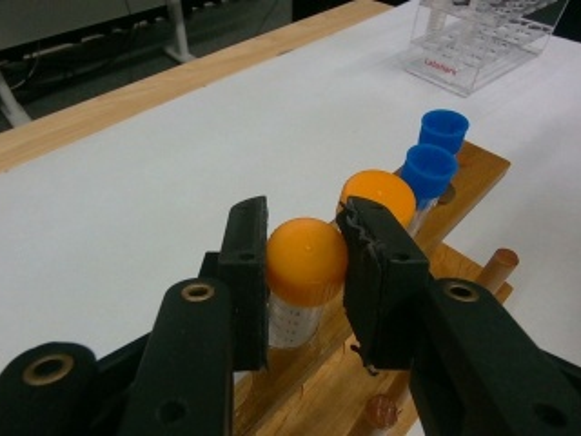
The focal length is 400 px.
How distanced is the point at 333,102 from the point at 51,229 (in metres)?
0.272

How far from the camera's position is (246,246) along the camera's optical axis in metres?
0.077

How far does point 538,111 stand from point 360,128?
0.176 metres

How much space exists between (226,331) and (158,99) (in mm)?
416

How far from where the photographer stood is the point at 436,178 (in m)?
0.119

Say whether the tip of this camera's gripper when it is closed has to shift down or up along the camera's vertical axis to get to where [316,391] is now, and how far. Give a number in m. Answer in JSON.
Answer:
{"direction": "down", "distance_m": 0.072}

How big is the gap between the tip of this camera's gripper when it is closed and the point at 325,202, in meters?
0.180

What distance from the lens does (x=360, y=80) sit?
16.69 inches

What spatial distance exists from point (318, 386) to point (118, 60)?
6.492 ft

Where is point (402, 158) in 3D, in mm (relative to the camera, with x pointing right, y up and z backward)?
(91, 49, -330)

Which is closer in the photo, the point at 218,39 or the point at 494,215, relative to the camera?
the point at 494,215

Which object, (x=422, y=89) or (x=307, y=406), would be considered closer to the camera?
(x=307, y=406)

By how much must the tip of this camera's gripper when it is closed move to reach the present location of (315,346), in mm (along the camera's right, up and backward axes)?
(4, -32, -9)

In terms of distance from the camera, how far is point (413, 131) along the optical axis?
35.9 cm

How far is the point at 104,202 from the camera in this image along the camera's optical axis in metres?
0.283

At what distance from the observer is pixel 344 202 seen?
97 millimetres

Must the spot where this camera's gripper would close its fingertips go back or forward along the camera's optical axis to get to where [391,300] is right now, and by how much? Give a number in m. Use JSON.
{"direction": "back", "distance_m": 0.040}

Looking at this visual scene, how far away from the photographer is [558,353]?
0.216 metres

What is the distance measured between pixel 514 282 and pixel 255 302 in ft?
0.739

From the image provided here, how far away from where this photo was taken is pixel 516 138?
35.4 cm

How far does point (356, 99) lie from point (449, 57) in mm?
104

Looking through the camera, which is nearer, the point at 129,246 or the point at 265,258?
the point at 265,258

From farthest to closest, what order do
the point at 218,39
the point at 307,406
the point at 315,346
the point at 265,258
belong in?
the point at 218,39, the point at 307,406, the point at 315,346, the point at 265,258

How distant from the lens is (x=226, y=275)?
72 millimetres

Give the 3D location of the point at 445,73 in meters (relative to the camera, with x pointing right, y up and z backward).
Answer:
(0.158, 0.148, -0.411)

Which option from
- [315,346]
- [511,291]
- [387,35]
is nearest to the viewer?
[315,346]

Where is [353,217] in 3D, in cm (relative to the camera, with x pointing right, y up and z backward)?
(1.4, 0.0, -8.9)
